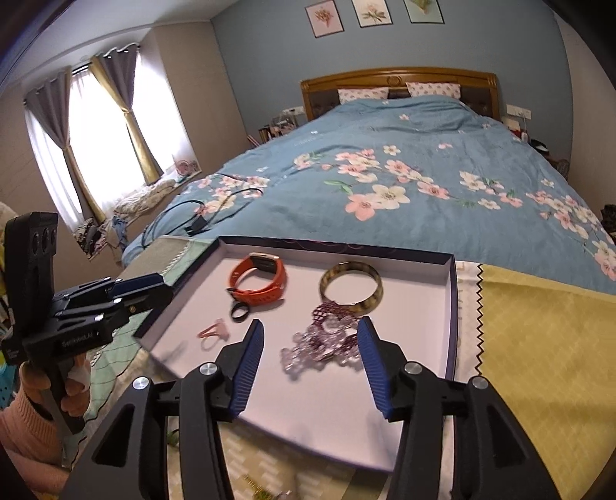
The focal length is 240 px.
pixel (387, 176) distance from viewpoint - 0.551 m
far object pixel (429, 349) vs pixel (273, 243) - pixel (273, 243)
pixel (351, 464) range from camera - 0.115 m
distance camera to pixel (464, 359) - 0.149 m
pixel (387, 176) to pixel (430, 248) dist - 0.279 m
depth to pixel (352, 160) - 0.641 m
